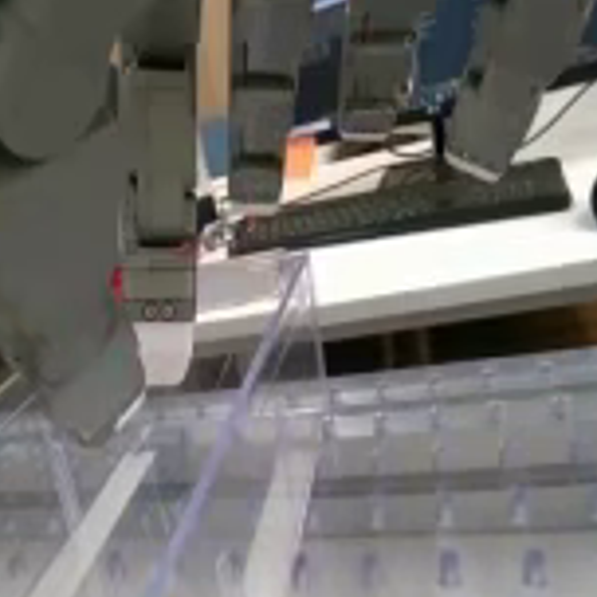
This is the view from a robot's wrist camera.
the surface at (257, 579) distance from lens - 15 cm
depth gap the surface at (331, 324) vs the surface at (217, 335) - 32 cm
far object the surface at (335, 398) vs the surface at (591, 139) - The surface at (591, 139)
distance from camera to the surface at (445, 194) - 75 cm
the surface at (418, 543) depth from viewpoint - 19 cm
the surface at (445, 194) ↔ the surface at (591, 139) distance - 30 cm
